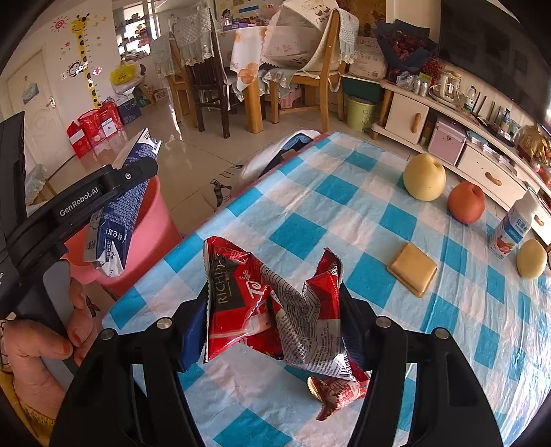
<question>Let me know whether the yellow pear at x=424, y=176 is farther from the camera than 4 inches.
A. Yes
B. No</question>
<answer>A. Yes</answer>
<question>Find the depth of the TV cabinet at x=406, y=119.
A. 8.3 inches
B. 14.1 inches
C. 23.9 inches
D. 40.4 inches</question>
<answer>D. 40.4 inches</answer>
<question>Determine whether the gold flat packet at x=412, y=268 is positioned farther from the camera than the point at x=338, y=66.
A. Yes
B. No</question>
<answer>B. No</answer>
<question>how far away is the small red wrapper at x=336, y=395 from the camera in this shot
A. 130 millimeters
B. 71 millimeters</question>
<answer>A. 130 millimeters</answer>
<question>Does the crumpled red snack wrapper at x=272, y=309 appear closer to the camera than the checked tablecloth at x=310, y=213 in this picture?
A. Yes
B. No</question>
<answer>A. Yes</answer>
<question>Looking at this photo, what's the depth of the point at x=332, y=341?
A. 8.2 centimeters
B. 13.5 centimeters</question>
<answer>A. 8.2 centimeters</answer>
